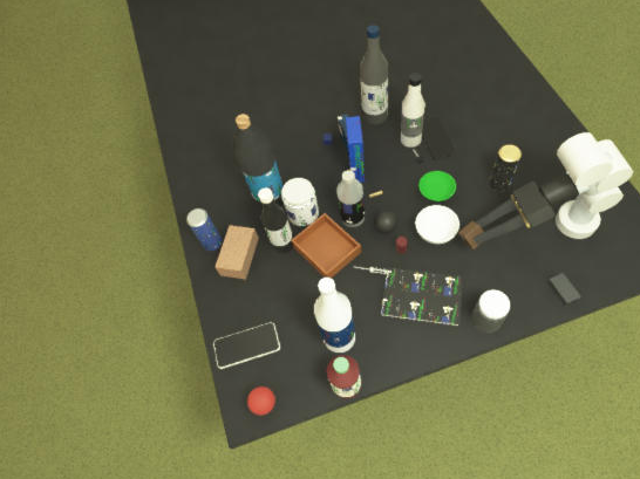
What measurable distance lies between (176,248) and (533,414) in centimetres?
149.9

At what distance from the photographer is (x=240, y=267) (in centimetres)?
123.7

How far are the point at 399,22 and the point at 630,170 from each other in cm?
97.7

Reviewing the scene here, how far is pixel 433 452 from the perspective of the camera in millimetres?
1595

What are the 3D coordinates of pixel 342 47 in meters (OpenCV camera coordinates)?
(0.076, -0.641, 1.666)

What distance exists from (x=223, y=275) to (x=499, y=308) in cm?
68.0

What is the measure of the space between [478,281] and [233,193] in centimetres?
70.8

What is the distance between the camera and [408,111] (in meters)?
1.31

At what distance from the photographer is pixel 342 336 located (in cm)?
106.1

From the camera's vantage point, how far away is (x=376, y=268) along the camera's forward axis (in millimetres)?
1233

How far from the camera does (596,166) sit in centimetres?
95.3

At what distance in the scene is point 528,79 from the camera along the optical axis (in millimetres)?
1505

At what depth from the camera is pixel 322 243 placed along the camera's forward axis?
130.0 cm

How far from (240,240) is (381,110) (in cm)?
56.0

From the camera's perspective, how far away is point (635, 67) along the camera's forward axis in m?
2.30

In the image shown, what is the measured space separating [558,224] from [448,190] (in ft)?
0.94

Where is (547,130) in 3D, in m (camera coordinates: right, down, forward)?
(0.646, -0.308, 1.401)

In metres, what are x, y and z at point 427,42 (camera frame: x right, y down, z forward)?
(0.351, -0.644, 1.631)
